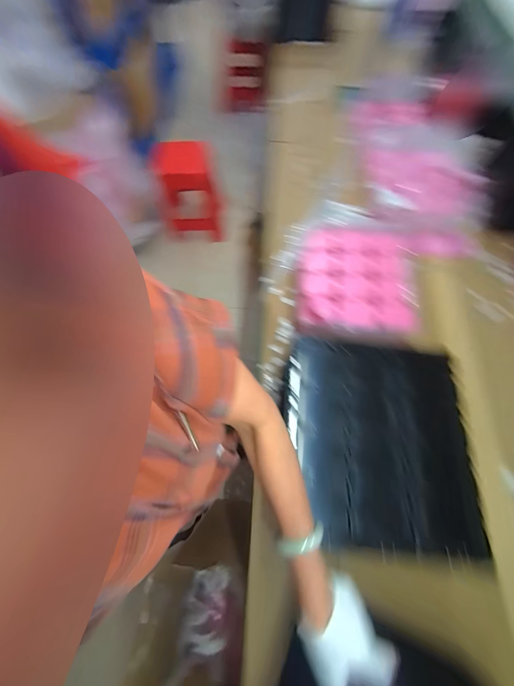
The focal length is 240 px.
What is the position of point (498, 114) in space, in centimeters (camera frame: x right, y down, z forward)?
(85.1, -80.6, 83.5)

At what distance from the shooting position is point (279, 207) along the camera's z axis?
5.502 feet

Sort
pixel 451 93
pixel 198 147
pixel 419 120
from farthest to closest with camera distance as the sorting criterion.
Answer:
pixel 198 147
pixel 419 120
pixel 451 93

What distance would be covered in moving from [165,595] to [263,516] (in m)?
0.33

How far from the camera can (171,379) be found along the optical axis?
20.3cm

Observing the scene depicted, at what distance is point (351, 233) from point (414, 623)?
913 millimetres

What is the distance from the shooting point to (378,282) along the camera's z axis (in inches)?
26.09

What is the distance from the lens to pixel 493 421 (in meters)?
0.65

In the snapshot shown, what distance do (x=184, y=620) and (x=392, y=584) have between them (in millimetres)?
653

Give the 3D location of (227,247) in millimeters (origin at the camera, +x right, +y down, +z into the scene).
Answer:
(-220, -700, 1741)

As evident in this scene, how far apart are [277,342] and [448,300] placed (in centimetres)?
58.8

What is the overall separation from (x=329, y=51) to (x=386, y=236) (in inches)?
57.39

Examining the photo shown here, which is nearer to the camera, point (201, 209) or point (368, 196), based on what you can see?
point (368, 196)

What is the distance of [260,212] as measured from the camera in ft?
5.81

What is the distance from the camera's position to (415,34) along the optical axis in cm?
136.8

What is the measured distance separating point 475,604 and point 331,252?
836mm

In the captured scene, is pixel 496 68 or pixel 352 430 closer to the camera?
pixel 352 430

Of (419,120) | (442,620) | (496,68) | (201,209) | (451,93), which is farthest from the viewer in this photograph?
(201,209)

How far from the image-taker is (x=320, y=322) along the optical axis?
1.992 feet

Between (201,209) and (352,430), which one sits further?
(201,209)

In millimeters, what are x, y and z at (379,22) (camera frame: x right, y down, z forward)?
(859, -2257, 1668)

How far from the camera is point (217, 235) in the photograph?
1739mm

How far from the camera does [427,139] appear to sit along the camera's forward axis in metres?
0.94
